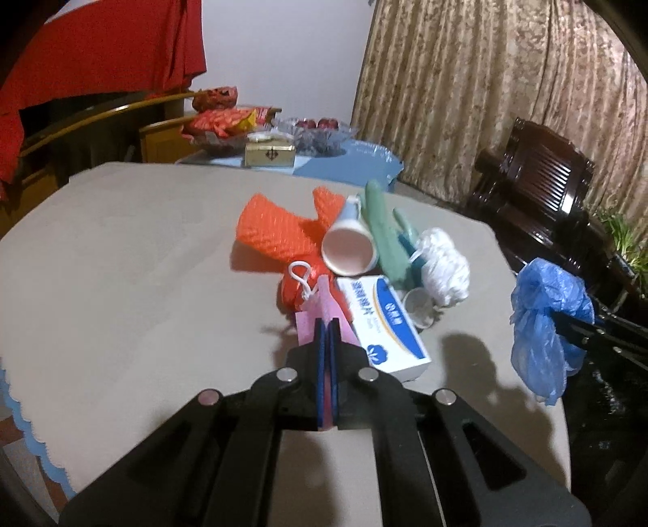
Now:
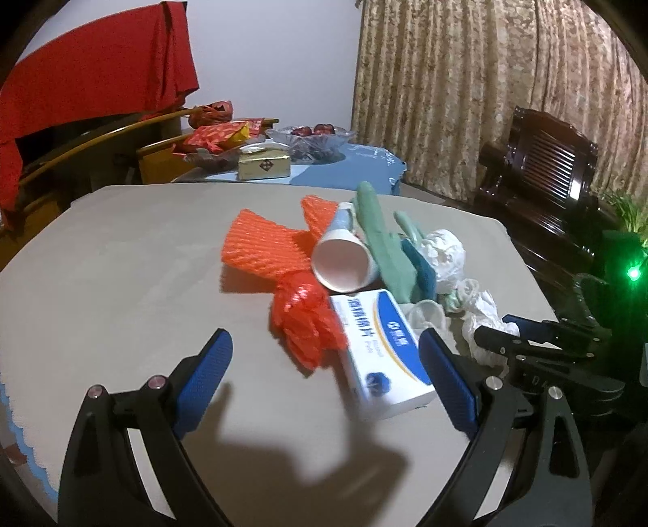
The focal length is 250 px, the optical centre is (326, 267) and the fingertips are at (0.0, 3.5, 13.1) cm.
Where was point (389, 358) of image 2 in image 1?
[386, 333]
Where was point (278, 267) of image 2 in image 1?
[288, 249]
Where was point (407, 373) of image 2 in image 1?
[402, 347]
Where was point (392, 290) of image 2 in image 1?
[389, 276]
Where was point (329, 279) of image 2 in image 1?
[335, 263]
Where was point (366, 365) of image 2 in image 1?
[367, 338]
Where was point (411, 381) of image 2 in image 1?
[405, 354]
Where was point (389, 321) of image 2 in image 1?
[386, 303]
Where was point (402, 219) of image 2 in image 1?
[399, 215]
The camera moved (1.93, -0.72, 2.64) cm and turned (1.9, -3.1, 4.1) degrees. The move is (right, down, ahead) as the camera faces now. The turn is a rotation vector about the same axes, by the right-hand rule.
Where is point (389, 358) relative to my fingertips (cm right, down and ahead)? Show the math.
Same point in image 1: (386, 333)
Lens distortion: too large to triangulate
Depth ≈ 16.4 cm
Right of the camera ≈ 4.4 cm
Down from the camera ≈ 6.4 cm
From the fingertips = (right, down, depth) − fingertips = (4.4, 6.4, 16.4) − (0.0, 3.5, 13.1) = (4.4, 2.9, 3.3) cm
Between the fingers? no
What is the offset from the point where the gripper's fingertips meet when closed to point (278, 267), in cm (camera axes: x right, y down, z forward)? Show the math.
Same point in image 1: (288, 249)
Lens distortion: small
Without the rotation = (288, 249) rotated by (-1.9, 3.1, -4.1) degrees = (301, 260)
Disparity in x = 301 − 278 = 23 px
Pixels from centre = 301 − 326 = -25 px
Depth = (focal length × move right − pixels from centre × move ahead) ÷ disparity = (250 × 1.93 − (-25) × 2.64) ÷ 23 = (482.5 − (-66)) ÷ 23 = 548.5 ÷ 23 = 23.8 cm
Right of the camera = (x − centre x) × depth ÷ focal length = (278 − 326) × 23.8 ÷ 250 = -4.6 cm
Down from the camera = (y − centre y) × depth ÷ focal length = (267 − 267) × 23.8 ÷ 250 = 0.0 cm
From the fingertips = (right, down, depth) − fingertips = (-4.6, 0.0, 23.8) − (0.0, 3.5, 13.1) = (-4.6, -3.5, 10.7) cm
Between the fingers? no
